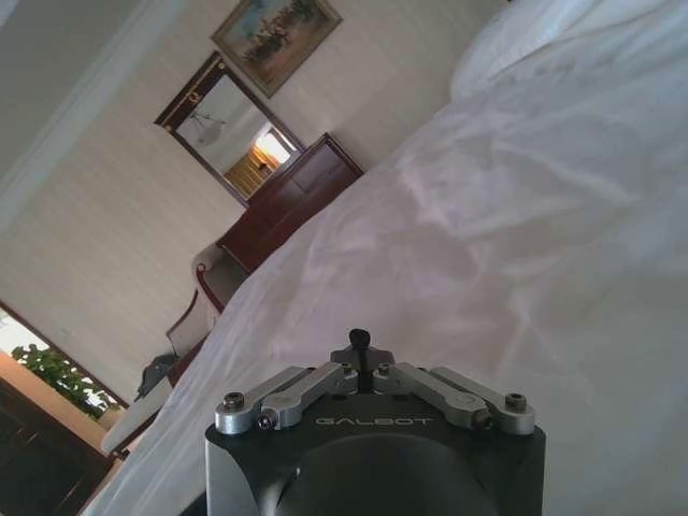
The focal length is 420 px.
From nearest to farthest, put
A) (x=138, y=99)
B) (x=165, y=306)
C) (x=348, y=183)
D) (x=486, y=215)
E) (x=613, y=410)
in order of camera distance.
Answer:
(x=613, y=410)
(x=486, y=215)
(x=348, y=183)
(x=138, y=99)
(x=165, y=306)

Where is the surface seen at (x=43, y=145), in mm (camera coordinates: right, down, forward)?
(-2380, -932, 3360)

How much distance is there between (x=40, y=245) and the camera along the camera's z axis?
369.8 centimetres

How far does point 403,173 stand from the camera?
2.691ft

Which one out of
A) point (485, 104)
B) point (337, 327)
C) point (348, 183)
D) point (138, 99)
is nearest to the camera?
point (337, 327)

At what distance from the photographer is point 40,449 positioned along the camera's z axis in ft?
13.399

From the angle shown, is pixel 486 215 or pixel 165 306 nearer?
pixel 486 215

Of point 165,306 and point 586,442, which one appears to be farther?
point 165,306

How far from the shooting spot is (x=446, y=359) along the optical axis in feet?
0.915

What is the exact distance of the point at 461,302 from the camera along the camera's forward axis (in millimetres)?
321

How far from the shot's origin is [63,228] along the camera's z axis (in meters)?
3.646

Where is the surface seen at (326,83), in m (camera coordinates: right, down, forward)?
(-0.099, -1.368, 3.223)

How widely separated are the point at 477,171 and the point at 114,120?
3647 mm

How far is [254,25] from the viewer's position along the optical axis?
10.228ft

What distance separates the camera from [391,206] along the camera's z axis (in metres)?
0.694

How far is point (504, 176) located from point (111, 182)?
12.382 feet

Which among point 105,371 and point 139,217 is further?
point 105,371

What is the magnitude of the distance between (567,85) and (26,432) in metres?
5.260

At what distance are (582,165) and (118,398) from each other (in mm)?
4688

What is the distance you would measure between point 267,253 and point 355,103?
4.399 ft

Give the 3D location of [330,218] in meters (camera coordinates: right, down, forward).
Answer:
(-0.023, -0.111, 1.105)

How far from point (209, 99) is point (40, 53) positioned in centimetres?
107.6

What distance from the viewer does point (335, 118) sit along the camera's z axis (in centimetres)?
329.4
